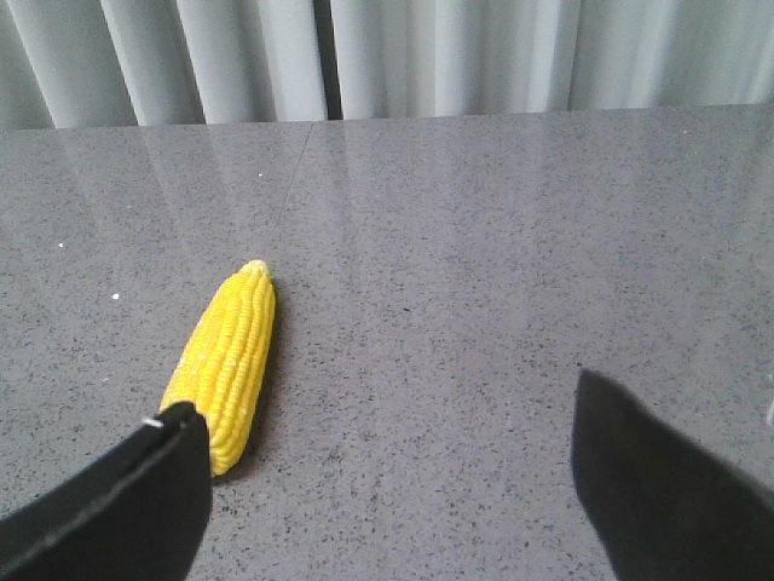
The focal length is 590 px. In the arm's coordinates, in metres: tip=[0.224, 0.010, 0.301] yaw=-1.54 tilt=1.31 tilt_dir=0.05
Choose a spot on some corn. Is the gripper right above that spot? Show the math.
Corn: pixel (219, 374)
Spot straight below the gripper: below the picture
Error right in the picture ≈ -0.110 m
Error up in the picture ≈ 0.165 m
Picture right, in the arm's axes = (cos(yaw), sin(yaw)) = (cos(-1.54), sin(-1.54)) = (0.031, -1.000)
Picture up, in the arm's axes = (-sin(yaw), cos(yaw)) = (1.000, 0.031)
Move = error right × picture right + error up × picture up = -0.110 × (0.031, -1.000) + 0.165 × (1.000, 0.031) = (0.162, 0.115) m
Goal = tip + move = (0.224, 0.010) + (0.162, 0.115) = (0.386, 0.125) m
Distance to move = √(0.162² + 0.115²) = 0.199 m
Lined up (within 0.02 m)? 0.199 ≥ 0.02, so no
